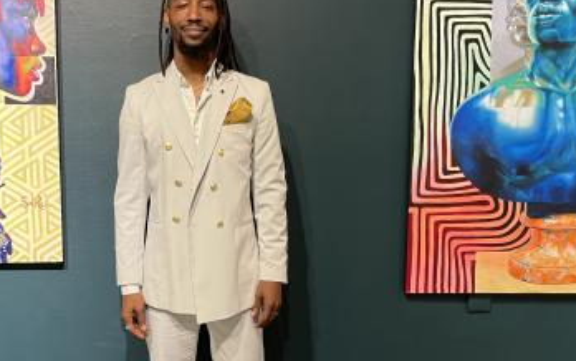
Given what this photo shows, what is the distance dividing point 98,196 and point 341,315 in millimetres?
847

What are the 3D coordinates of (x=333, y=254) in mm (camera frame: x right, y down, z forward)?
(140, 231, 2207)

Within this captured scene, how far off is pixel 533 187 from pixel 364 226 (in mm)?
514

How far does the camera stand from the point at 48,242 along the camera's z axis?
2064 mm

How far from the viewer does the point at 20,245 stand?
80.7 inches

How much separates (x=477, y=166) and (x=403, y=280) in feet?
1.36

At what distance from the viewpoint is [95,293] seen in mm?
2124

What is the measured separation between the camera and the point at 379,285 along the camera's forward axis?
87.8 inches

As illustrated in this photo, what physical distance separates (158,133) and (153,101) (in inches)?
3.6

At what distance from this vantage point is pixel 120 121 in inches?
77.0

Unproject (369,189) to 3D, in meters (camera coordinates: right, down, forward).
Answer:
(0.25, 0.03, 2.20)

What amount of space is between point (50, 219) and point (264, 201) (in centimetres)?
66

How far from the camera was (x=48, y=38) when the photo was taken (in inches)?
79.3

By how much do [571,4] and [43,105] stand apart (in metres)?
1.58

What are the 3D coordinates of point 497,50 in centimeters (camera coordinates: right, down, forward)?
(61, -38, 218)

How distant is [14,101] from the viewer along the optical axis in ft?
6.59

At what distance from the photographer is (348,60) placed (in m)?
2.17

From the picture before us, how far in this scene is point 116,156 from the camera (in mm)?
2111
